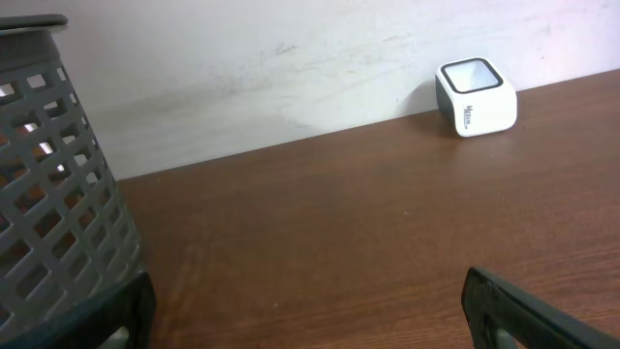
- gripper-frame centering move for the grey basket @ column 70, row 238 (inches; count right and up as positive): -7.9, -3.5
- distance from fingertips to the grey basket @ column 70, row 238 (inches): 10.2
